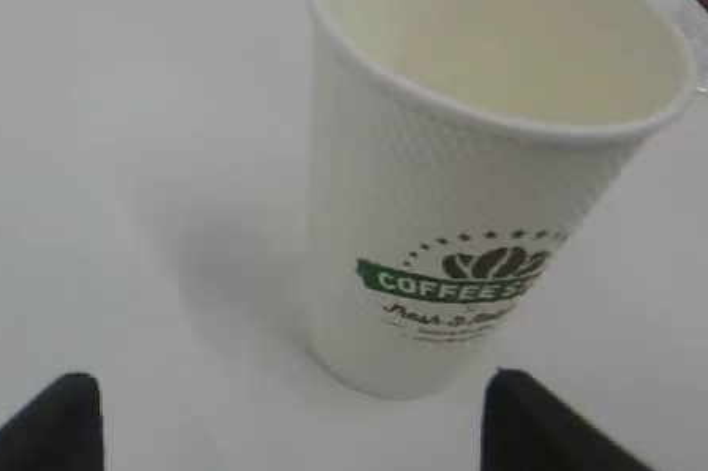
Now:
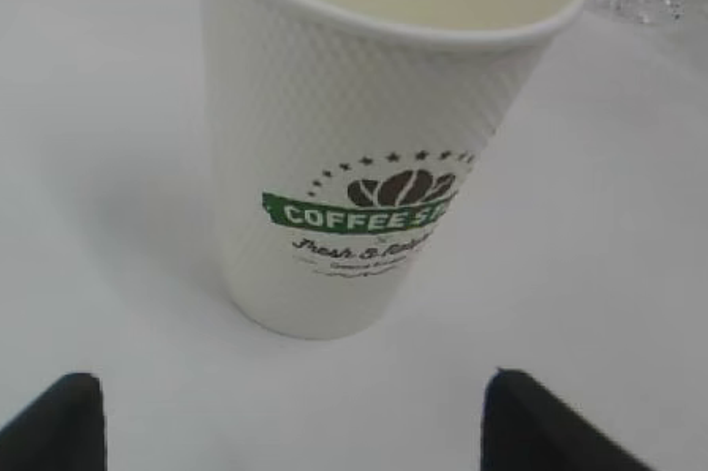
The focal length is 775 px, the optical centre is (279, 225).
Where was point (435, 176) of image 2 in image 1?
[529, 253]
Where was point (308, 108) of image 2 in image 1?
[412, 186]
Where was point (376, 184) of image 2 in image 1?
[472, 258]
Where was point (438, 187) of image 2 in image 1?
[531, 263]
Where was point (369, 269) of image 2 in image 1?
[454, 336]
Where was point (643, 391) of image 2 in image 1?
out of view
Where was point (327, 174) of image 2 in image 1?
[425, 247]
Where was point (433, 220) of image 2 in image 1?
[521, 293]
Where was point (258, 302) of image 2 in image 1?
[343, 360]
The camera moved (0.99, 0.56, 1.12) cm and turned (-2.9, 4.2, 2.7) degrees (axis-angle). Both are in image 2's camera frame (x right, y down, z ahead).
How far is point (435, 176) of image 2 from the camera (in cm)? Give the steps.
Match in image 1: (529, 253)
Lens distortion: small
Corrected for the turn = (529, 253) rotated by (2.9, -4.2, -2.7) degrees = (468, 203)
Parallax in x = 468 - 435 = 33 px
Pixels from centre = 468 - 279 = 189 px
Depth = (focal length * move right - pixels from centre * move ahead) / parallax = (775 * 0.99 - 189 * 1.12) / 33 = (767.25 - 211.68) / 33 = 555.57 / 33 = 16.8 cm
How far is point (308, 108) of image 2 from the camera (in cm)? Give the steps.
Match in image 1: (412, 186)
Lens distortion: small
Corrected for the turn = (412, 186) rotated by (2.9, -4.2, -2.7) degrees = (352, 142)
Parallax in x = 352 - 308 = 44 px
Pixels from centre = 352 - 279 = 73 px
Depth = (focal length * move right - pixels from centre * move ahead) / parallax = (775 * 0.99 - 73 * 1.12) / 44 = (767.25 - 81.76) / 44 = 685.49 / 44 = 15.6 cm
